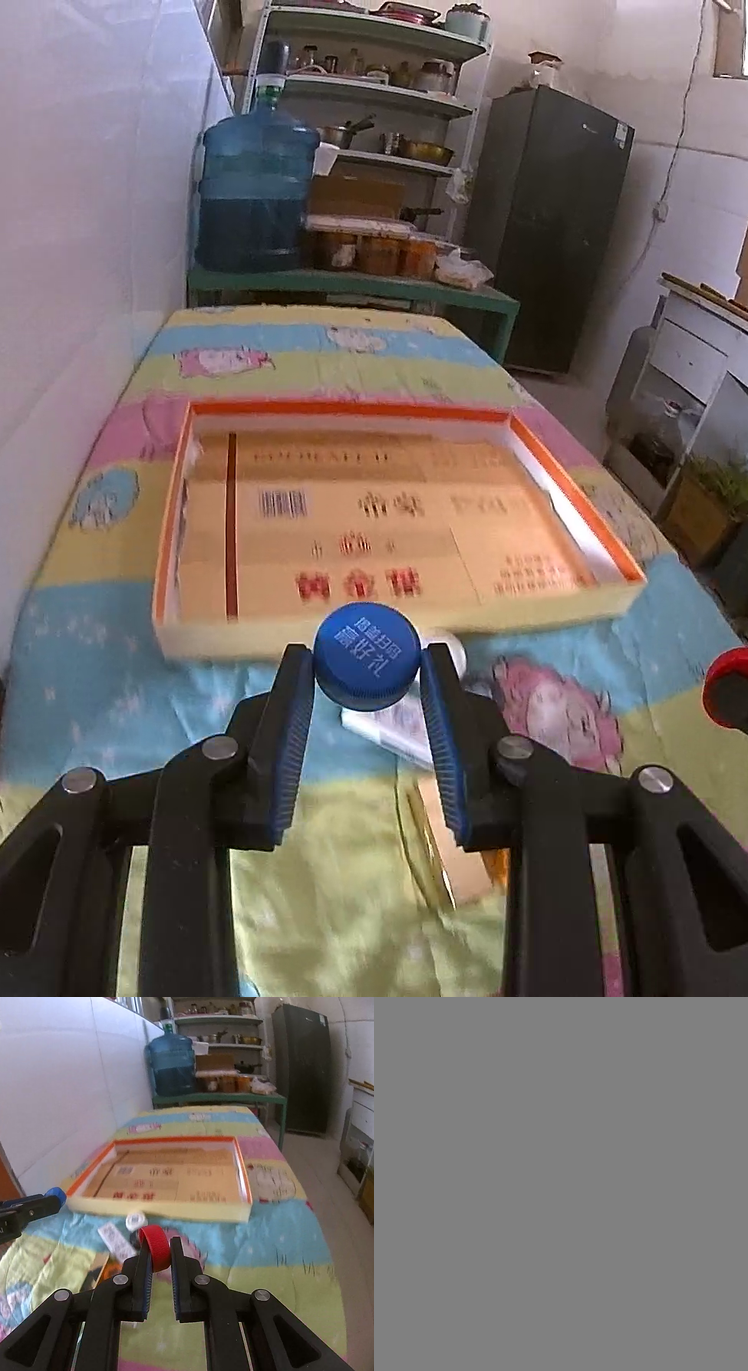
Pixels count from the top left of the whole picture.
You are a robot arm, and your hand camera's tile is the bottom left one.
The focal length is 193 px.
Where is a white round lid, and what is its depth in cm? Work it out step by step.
Location: (135, 1220)
Endpoints: (125, 1225), (144, 1216)
Apparent size = sqrt((144 - 125)^2 + (1225 - 1216)^2) = 21 px
True size: about 3.0 cm
Distance from the camera = focal length * true size / apparent size = 193 * 3.0 / 21 = 27.6 cm
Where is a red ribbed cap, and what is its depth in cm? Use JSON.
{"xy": [156, 1246], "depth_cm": 10.2}
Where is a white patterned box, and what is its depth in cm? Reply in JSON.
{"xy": [117, 1242], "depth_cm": 24.1}
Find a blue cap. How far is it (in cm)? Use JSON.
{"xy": [56, 1193], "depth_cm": 18.0}
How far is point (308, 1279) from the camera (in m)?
0.159
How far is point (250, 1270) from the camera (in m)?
0.191
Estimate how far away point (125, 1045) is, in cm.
68.0
